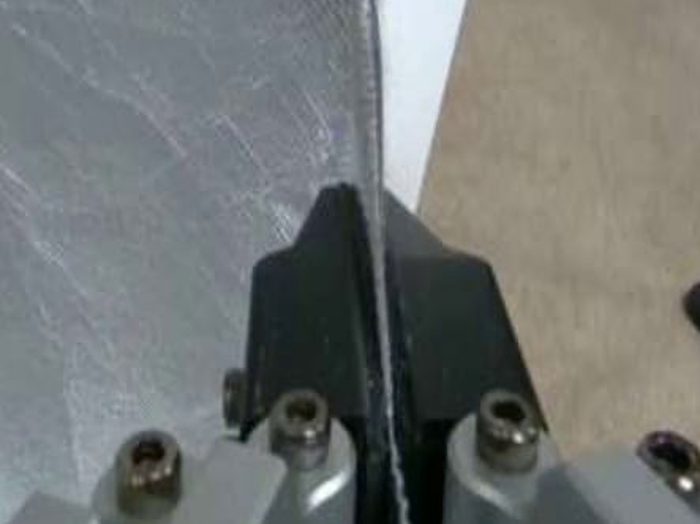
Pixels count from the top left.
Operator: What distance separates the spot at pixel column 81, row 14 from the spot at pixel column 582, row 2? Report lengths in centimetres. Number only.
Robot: 73.8
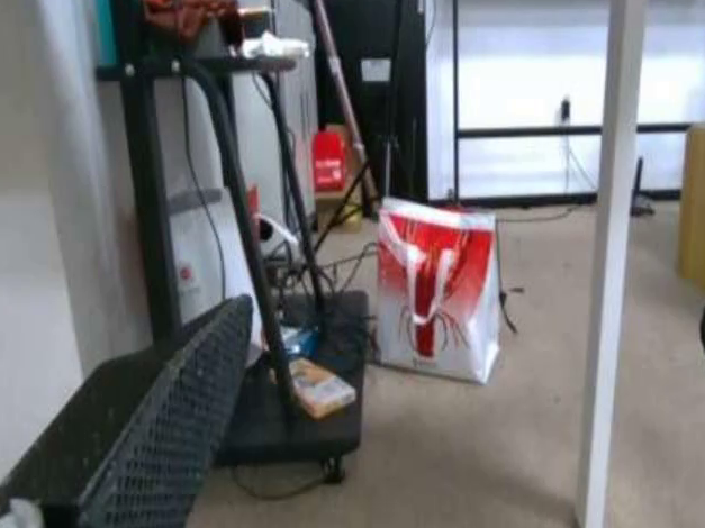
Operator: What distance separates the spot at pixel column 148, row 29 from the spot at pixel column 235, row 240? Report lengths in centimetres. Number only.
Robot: 32.4
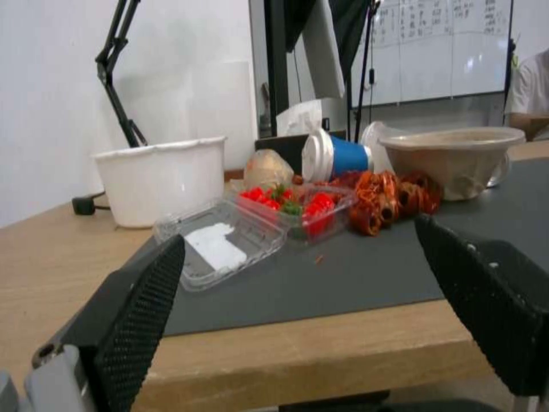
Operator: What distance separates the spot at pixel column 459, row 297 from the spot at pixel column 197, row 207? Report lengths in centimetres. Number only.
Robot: 39.6
